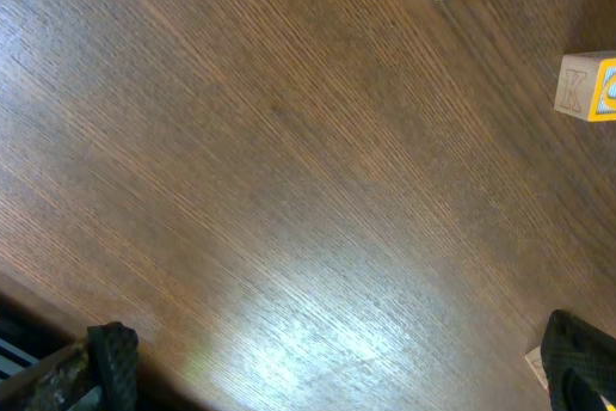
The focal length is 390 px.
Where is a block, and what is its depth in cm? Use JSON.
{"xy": [607, 80], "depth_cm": 18.7}
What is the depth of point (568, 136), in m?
0.23
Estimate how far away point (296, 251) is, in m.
0.26
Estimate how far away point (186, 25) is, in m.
0.20
